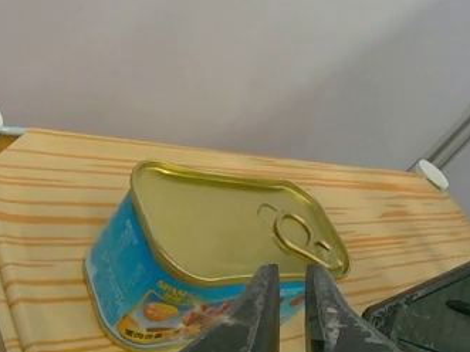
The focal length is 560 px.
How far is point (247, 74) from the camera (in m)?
0.506
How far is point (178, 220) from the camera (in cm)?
19.4
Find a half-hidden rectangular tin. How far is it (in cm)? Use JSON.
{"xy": [182, 246], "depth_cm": 18.6}
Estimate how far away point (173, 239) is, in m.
0.186
